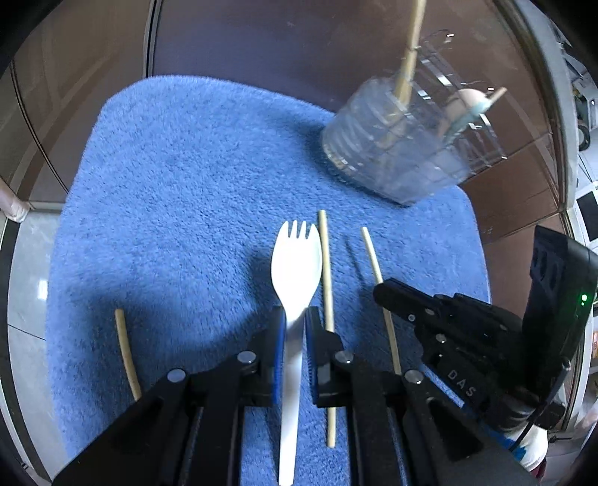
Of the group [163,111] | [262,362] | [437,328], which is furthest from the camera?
[163,111]

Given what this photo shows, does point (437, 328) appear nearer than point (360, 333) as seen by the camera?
Yes

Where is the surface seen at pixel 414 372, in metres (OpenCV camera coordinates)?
(0.043, 0.044, 0.067)

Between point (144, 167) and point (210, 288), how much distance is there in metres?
0.102

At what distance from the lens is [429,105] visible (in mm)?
132

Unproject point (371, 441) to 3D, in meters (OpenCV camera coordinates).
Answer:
(0.019, 0.048, 0.041)

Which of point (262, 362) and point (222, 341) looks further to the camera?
point (222, 341)

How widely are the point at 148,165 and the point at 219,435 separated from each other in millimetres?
168

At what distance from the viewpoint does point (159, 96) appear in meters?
0.150

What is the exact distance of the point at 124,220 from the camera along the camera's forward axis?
0.119 meters

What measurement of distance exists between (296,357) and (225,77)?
27.0 cm

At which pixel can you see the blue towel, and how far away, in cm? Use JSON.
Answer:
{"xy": [187, 194], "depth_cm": 14.3}

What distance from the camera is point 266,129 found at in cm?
18.8

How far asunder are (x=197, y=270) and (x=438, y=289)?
0.254 meters

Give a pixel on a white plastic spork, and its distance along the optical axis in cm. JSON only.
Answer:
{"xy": [297, 257], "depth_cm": 12.2}

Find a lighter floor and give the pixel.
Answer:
(27, 270)

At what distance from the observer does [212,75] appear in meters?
0.182

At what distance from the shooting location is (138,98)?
14.0 centimetres

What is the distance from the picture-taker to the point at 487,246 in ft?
2.374

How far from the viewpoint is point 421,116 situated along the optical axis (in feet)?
0.434
